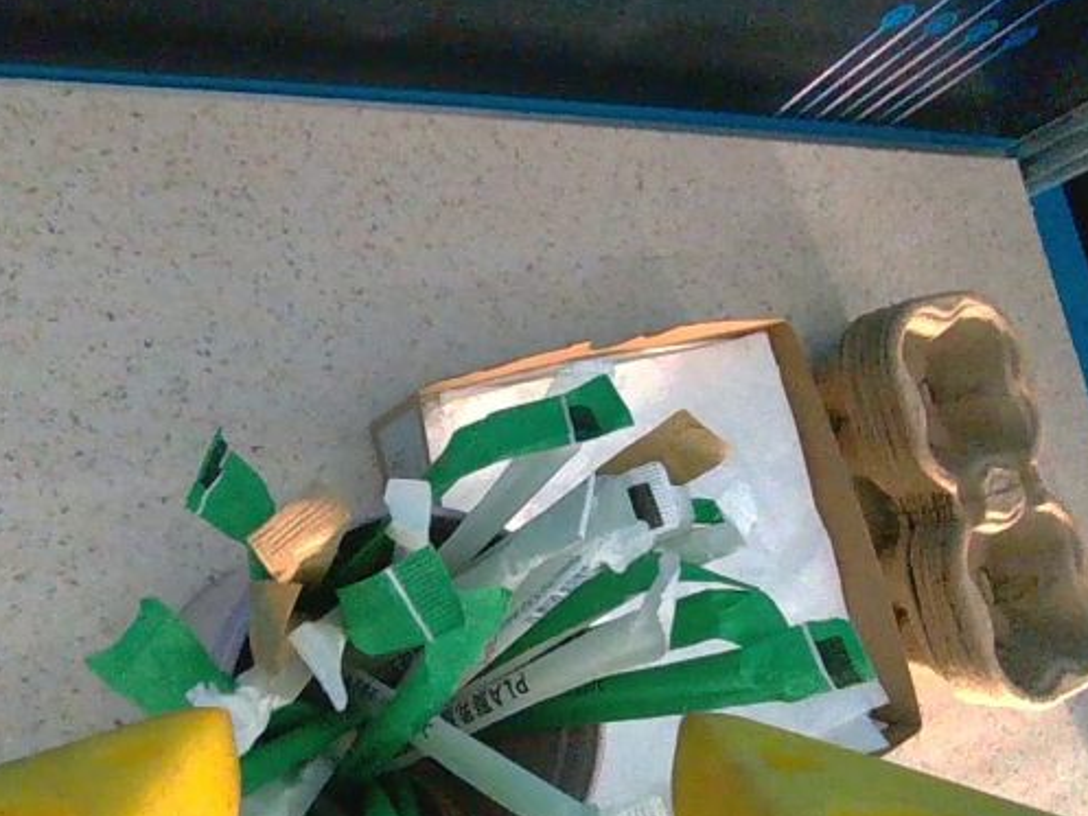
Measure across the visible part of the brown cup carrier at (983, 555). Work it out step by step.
Actual span ~ 20.8 cm
Edge pixels: (900, 305), (1033, 706)
Span in the image = sqrt((1033 - 900)**2 + (706 - 305)**2) = 422 px
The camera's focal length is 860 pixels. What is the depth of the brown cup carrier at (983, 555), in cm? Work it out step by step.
Depth = focal length * actual span / span in the image = 860 * 20.8 / 422 = 42.4 cm
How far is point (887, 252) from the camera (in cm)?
55.7
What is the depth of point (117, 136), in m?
0.369
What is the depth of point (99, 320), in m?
0.350
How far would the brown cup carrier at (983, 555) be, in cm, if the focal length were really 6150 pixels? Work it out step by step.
Depth = focal length * actual span / span in the image = 6150 * 20.8 / 422 = 303.1 cm
